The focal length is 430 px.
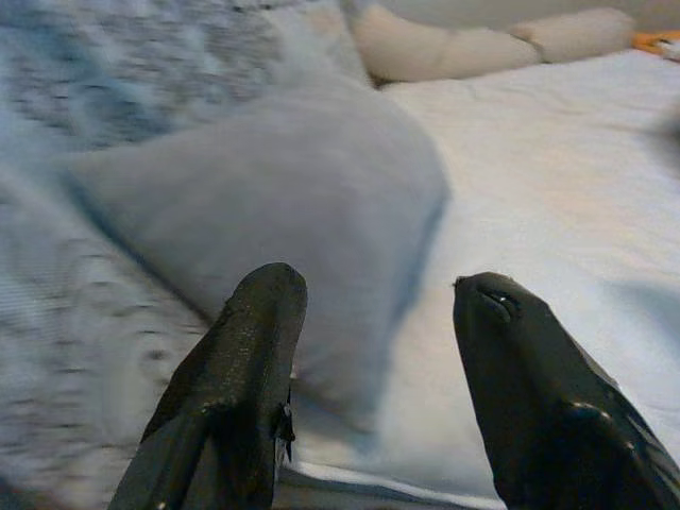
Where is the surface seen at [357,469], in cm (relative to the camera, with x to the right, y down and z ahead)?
(1.1, 15.6, 31.9)

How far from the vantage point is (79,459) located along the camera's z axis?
0.22 m

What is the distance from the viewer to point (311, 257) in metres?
0.30

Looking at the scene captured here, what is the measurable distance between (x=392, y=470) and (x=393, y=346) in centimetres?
9.3

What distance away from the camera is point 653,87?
79.5 centimetres

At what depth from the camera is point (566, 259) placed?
408 millimetres

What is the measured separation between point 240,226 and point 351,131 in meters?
0.17

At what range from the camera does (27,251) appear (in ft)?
0.79

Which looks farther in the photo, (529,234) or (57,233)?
(529,234)

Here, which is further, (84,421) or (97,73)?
(97,73)

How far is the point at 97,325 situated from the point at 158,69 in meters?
0.25

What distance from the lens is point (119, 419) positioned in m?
0.24

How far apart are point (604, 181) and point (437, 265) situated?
0.27 metres

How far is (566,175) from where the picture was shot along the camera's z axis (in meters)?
0.55

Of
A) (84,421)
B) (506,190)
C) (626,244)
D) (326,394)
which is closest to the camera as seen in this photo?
(84,421)

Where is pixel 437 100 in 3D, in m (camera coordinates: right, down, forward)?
(0.205, -0.342, 0.932)

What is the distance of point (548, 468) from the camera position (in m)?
0.06

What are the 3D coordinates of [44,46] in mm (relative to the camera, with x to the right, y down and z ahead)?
(-211, -150, 302)

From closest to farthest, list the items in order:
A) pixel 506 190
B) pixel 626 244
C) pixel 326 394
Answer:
pixel 326 394
pixel 626 244
pixel 506 190

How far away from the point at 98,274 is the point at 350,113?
271 mm

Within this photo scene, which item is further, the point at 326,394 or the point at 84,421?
the point at 326,394

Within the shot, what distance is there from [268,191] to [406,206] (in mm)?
154

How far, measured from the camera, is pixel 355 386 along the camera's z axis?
0.31 m
